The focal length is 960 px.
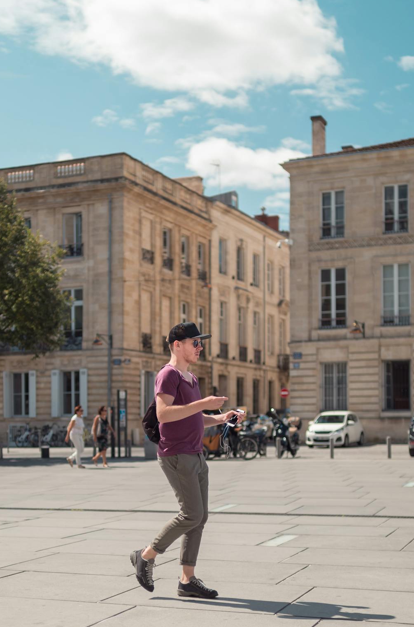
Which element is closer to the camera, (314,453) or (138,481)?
(138,481)

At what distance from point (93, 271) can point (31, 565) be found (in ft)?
119

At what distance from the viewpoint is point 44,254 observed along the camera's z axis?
37736mm

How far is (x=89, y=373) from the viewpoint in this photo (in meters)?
43.2

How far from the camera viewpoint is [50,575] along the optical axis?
7.40 m

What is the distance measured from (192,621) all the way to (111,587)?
50.5 inches

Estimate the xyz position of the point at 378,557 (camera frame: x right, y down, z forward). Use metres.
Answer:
(1.49, 2.12, 8.28)

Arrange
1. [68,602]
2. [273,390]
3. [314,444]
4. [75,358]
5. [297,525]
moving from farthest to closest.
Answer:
[273,390] → [75,358] → [314,444] → [297,525] → [68,602]

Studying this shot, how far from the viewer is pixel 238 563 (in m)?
8.05

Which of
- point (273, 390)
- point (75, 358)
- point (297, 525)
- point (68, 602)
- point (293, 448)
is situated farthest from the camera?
point (273, 390)

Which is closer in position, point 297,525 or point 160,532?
point 160,532

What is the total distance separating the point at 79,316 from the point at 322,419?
43.4 feet

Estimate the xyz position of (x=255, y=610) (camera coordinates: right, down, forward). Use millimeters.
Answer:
(309, 1898, 6080)

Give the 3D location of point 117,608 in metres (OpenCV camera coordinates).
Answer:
(-0.58, 1.90, 6.13)

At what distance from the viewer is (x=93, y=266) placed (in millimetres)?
43755

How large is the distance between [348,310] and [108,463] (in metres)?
16.8

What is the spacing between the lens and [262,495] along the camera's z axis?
49.1 feet

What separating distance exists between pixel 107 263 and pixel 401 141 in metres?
14.2

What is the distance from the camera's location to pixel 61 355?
4388cm

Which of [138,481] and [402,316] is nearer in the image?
[138,481]

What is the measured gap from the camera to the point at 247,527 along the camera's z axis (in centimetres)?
1074

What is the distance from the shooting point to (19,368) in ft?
147

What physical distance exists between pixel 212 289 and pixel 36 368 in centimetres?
1310
